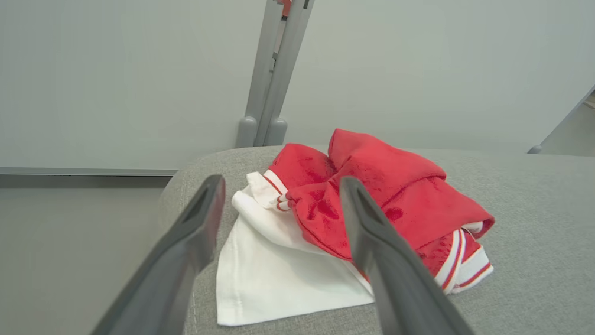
depth order the jersey at pixel (325, 220) vs the point at (72, 36) - farther: the point at (72, 36)
depth to the point at (291, 184): 29.0 cm
farthest of the point at (223, 35) and the point at (275, 227): the point at (223, 35)
farther of the point at (78, 144) and the point at (39, 319): the point at (78, 144)
measured depth of the point at (95, 301): 47.1 cm
the point at (95, 301) ↔ the jersey at pixel (325, 220) distance: 49.8 cm
